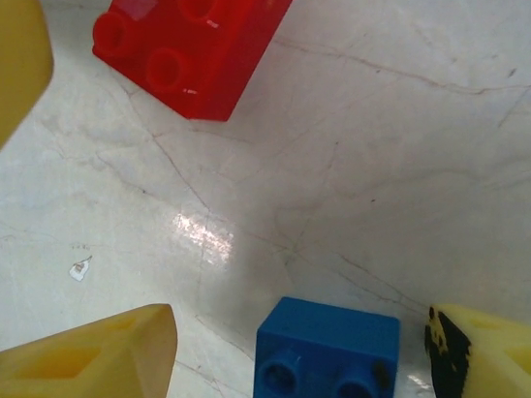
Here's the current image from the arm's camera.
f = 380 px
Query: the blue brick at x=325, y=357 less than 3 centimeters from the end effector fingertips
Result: yes
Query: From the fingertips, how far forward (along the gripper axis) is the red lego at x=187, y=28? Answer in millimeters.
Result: That'd be 20 millimeters.
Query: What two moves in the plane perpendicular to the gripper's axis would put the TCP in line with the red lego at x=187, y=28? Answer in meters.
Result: It's 0.025 meters to the left and 0.066 meters up.
